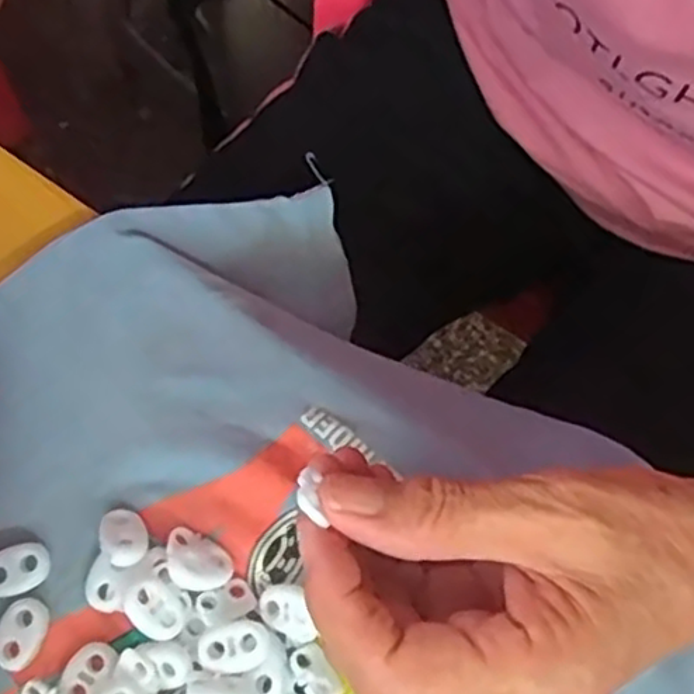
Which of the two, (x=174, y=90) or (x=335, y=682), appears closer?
(x=335, y=682)

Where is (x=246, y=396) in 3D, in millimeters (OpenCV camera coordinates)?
(-36, 18, 292)

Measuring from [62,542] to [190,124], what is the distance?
0.792m

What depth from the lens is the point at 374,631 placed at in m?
0.201

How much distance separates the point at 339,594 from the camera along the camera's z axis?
20.6 centimetres

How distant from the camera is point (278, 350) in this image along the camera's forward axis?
0.298m

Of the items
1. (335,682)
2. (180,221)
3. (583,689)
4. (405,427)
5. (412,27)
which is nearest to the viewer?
(583,689)

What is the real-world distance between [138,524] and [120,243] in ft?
0.342

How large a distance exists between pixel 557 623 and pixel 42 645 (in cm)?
16.4

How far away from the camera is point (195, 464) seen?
28.4 centimetres

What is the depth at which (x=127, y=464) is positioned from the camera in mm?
283

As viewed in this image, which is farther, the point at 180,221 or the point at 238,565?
the point at 180,221

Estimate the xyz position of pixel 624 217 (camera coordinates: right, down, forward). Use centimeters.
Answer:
(13.2, -6.1, 40.6)

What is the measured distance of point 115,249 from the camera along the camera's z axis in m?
0.304

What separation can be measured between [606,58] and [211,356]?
163 mm

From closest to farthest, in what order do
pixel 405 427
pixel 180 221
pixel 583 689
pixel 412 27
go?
pixel 583 689 < pixel 405 427 < pixel 180 221 < pixel 412 27

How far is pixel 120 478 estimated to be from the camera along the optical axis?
0.281 m

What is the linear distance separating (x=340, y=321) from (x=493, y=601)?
0.543 ft

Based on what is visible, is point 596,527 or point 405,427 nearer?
point 596,527

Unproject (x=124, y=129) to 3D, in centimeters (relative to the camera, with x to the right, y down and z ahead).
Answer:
(-25.5, -24.7, 95.2)

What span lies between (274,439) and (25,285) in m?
0.105

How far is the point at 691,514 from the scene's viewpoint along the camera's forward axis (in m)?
0.224

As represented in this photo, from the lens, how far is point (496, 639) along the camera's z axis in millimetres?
203
